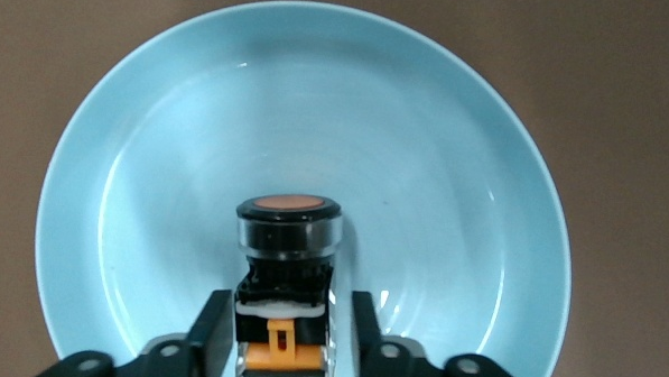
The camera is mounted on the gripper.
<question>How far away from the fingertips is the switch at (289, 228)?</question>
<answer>5.6 cm</answer>
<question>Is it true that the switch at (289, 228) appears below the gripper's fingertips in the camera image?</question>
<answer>no</answer>
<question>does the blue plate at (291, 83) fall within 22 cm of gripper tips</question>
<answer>yes</answer>
